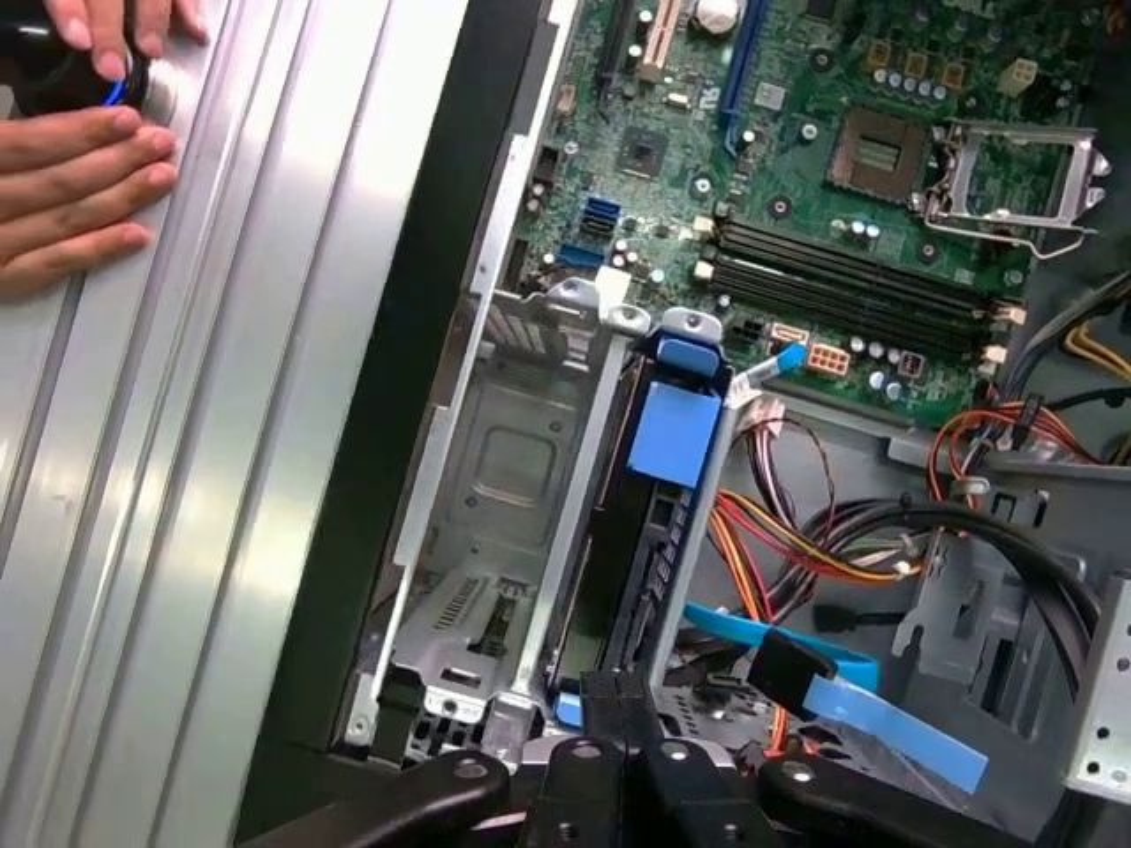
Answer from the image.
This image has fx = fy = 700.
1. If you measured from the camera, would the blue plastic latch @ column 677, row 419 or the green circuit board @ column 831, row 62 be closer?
The blue plastic latch.
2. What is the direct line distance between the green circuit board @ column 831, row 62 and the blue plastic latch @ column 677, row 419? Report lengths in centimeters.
24.4 centimeters.
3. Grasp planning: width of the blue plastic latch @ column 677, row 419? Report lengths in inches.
0.8 inches.
